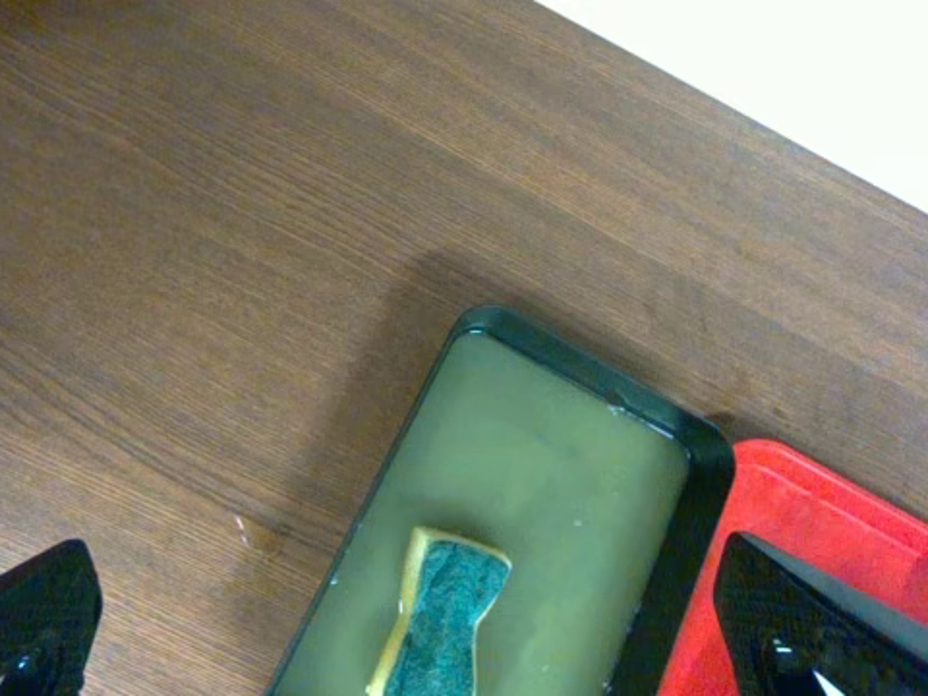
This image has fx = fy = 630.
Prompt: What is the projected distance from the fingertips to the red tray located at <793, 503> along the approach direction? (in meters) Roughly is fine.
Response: about 0.25 m

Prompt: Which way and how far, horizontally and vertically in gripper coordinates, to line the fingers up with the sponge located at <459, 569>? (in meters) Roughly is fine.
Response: 0.03 m right and 0.19 m down

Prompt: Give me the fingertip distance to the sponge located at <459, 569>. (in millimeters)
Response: about 263 mm

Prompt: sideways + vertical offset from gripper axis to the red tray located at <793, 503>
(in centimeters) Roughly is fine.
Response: 25 cm right and 20 cm down

